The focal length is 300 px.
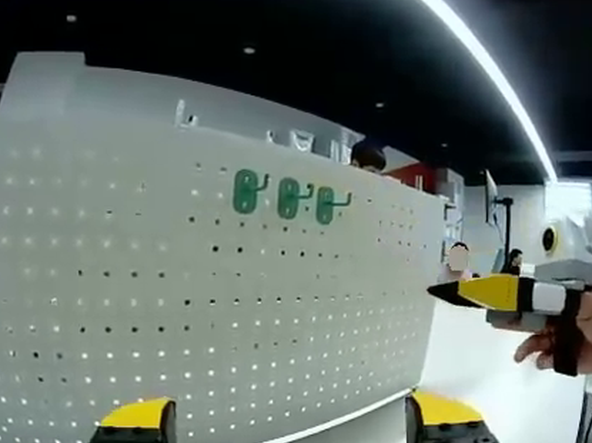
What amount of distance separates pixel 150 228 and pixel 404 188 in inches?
14.33

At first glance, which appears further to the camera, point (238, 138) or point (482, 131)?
point (482, 131)

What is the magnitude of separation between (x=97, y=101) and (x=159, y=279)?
2.819 meters

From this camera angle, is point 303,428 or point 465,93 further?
point 465,93

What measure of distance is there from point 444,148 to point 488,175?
8.031 feet

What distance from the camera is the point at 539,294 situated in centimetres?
16.9

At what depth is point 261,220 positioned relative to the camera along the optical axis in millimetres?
309

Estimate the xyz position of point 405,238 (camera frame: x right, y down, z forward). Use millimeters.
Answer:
(171, 24, 450)

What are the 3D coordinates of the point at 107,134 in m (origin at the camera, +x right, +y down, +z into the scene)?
(-0.164, -0.083, 0.223)

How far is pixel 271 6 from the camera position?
1.919 metres

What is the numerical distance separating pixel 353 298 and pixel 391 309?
0.313 ft

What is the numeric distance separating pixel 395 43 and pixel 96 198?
2.776 m

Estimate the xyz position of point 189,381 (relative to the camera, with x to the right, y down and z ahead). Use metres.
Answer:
(-0.109, 0.158, 0.259)

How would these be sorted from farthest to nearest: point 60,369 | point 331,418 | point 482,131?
point 482,131, point 331,418, point 60,369

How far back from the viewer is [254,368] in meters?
0.304

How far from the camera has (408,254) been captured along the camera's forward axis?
1.497 feet

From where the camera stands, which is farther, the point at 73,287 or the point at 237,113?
the point at 237,113

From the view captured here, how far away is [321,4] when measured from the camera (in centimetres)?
189.4

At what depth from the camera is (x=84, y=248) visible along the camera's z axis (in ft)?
0.695

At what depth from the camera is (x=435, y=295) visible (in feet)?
0.922

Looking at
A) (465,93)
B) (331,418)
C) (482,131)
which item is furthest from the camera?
(482,131)

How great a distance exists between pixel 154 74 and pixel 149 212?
2.943 meters

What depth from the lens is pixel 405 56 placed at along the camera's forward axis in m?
2.387
